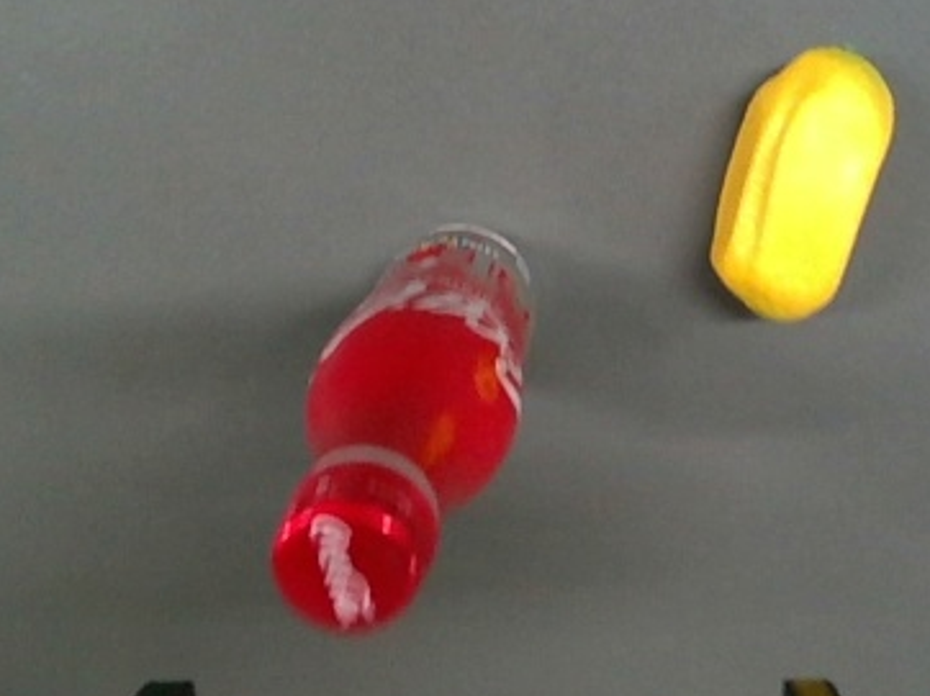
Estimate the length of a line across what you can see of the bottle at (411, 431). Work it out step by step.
True span ≈ 4.6 cm
Edge pixels: (316, 369), (486, 480)
Span in pixels = √((486 − 316)² + (480 − 369)²) = 203 px
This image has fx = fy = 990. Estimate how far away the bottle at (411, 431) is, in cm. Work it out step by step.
Distance from the camera = focal length × true span ÷ span in pixels = 990 × 4.6 ÷ 203 = 22.4 cm
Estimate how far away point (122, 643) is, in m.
0.39
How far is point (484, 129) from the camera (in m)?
0.33
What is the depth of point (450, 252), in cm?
30.0
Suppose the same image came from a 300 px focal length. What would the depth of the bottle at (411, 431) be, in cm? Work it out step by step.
Distance from the camera = focal length × true span ÷ span in pixels = 300 × 4.6 ÷ 203 = 6.8 cm
